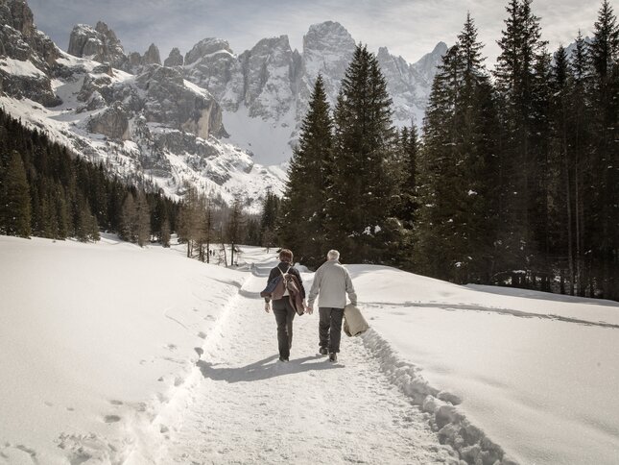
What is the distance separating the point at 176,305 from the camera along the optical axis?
1038cm

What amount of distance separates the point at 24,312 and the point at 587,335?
10.6 meters

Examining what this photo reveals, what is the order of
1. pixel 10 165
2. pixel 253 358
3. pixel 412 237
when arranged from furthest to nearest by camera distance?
pixel 10 165
pixel 412 237
pixel 253 358

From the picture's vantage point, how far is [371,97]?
83.7 ft

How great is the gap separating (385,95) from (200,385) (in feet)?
79.9

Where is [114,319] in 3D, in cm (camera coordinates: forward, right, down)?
(710, -375, 167)

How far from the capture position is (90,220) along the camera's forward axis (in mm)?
77250

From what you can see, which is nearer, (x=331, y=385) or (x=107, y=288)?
(x=331, y=385)

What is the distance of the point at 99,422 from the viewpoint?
400cm

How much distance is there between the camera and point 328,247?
82.4ft

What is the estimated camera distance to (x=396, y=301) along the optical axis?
13594mm

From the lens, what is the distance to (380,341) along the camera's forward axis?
8.29 meters

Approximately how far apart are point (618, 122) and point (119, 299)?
25.4 metres

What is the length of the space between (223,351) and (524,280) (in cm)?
2038

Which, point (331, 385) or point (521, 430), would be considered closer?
point (521, 430)

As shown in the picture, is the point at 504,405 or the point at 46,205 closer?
the point at 504,405

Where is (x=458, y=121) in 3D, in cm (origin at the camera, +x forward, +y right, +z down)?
(2189, 884, -659)

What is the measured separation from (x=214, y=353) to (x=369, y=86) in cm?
2261

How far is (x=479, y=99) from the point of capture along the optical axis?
2127cm

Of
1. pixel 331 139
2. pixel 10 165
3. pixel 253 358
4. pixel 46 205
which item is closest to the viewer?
pixel 253 358

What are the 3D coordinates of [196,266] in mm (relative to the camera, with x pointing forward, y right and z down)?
(21156, -6502, 1956)

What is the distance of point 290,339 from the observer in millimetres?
7816

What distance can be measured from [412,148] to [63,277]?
102 feet
